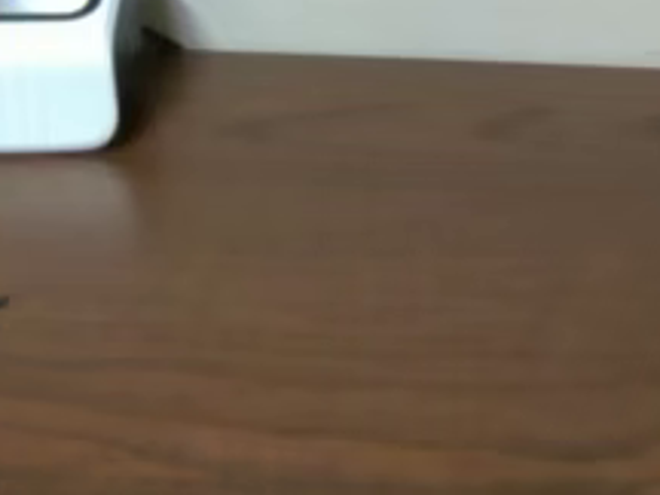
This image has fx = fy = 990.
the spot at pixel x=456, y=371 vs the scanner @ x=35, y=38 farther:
scanner @ x=35, y=38
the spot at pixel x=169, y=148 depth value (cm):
52.2
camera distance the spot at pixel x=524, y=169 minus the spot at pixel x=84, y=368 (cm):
10.6
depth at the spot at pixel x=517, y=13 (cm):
58.1
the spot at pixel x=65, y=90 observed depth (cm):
49.5
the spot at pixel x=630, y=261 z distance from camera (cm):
41.8
